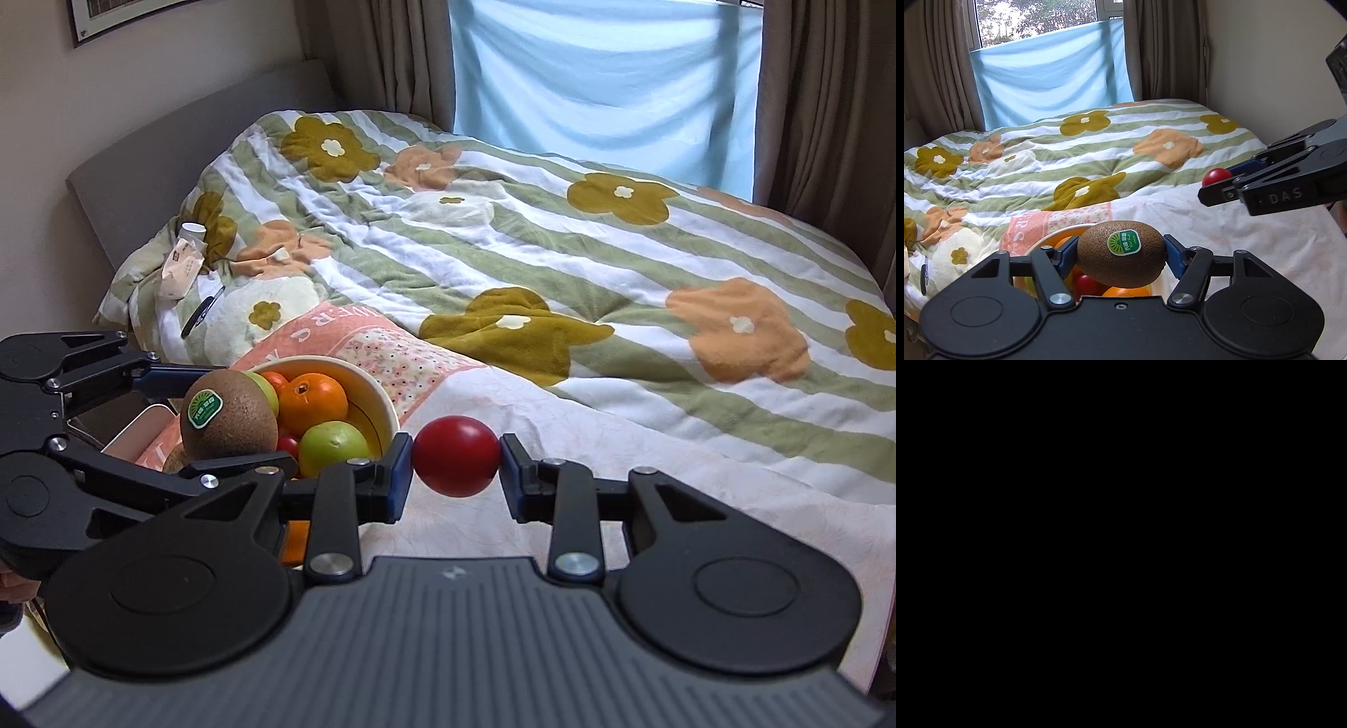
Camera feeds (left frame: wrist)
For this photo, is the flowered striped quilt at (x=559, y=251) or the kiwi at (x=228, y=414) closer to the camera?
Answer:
Out of the flowered striped quilt at (x=559, y=251) and the kiwi at (x=228, y=414), closest to the camera is the kiwi.
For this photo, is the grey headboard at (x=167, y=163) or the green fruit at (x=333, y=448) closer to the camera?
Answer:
Out of the grey headboard at (x=167, y=163) and the green fruit at (x=333, y=448), closest to the camera is the green fruit.
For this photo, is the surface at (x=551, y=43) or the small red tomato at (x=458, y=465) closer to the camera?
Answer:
Out of the surface at (x=551, y=43) and the small red tomato at (x=458, y=465), closest to the camera is the small red tomato at (x=458, y=465).
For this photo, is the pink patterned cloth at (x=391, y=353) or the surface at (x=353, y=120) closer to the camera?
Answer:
Out of the pink patterned cloth at (x=391, y=353) and the surface at (x=353, y=120), closest to the camera is the pink patterned cloth at (x=391, y=353).
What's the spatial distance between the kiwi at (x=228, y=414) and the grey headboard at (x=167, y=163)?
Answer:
The 3D distance between the kiwi at (x=228, y=414) and the grey headboard at (x=167, y=163) comes to 1.268 meters.
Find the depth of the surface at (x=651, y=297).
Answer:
In this image, the depth of the surface at (x=651, y=297) is roughly 0.683 meters.
